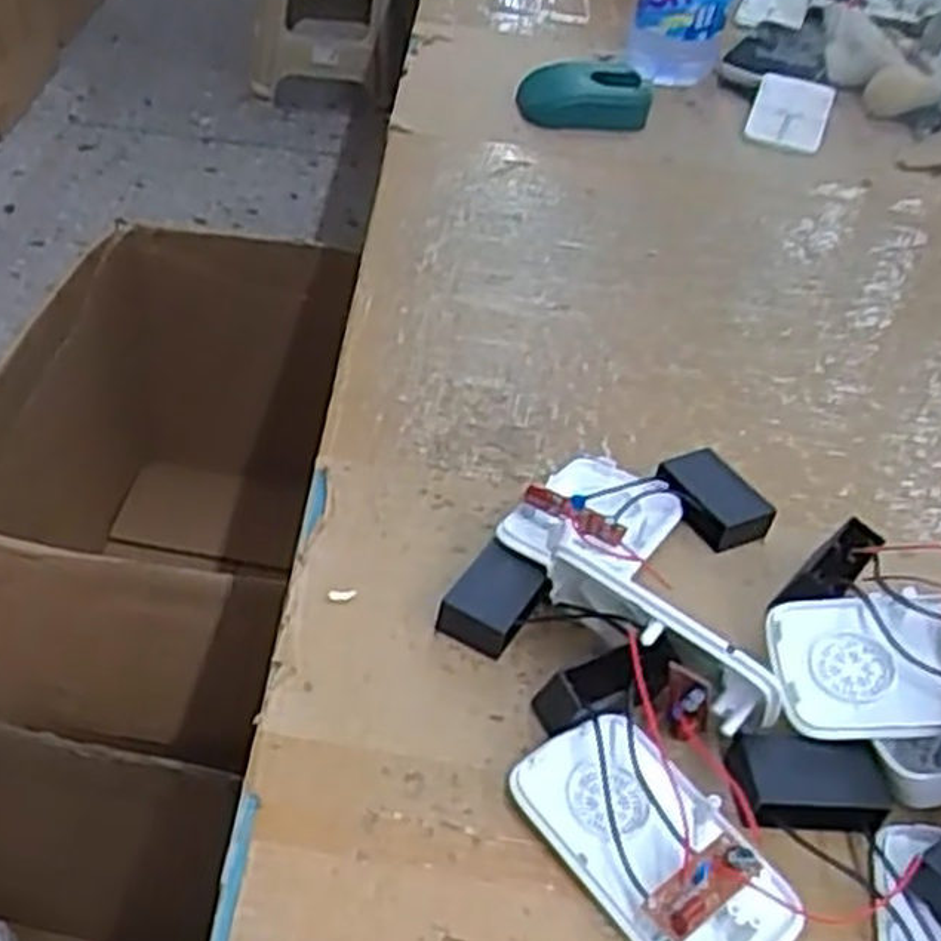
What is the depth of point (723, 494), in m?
0.495
